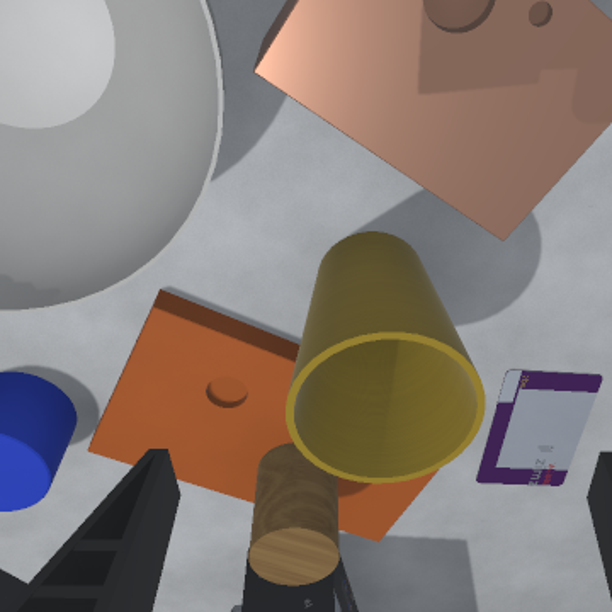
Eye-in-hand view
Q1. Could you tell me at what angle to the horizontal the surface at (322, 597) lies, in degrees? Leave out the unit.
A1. 90

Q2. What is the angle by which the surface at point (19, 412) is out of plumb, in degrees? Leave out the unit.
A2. 0

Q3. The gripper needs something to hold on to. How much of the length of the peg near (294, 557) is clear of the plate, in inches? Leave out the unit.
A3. 2.2

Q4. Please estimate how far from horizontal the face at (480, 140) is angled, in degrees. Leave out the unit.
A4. 0

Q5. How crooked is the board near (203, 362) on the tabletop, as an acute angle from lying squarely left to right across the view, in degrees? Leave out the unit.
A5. 26

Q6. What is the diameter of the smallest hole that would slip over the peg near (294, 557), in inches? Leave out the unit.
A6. 1.7

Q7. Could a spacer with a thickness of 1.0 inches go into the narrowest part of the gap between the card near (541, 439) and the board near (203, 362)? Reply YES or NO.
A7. NO

